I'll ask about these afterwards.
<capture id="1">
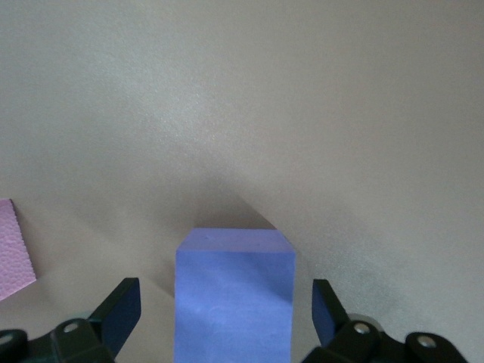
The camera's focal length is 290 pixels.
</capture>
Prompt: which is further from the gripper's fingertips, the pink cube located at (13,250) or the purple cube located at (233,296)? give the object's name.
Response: the pink cube

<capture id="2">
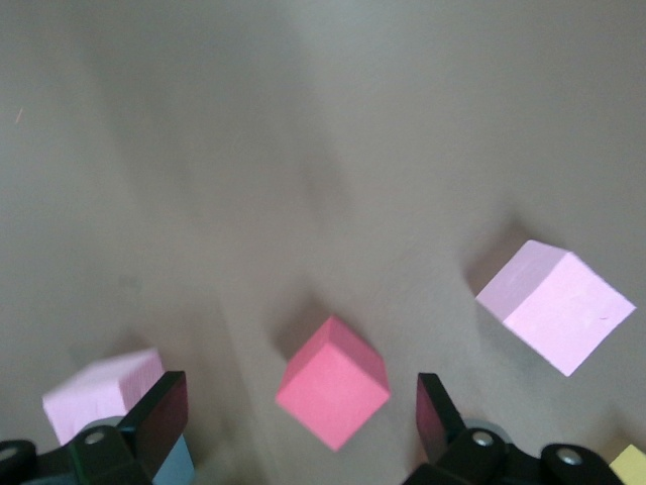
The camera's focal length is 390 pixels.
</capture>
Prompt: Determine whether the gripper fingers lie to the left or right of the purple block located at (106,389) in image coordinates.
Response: right

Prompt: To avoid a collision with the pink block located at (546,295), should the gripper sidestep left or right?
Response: left

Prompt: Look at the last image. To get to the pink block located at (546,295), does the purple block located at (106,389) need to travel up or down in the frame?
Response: up

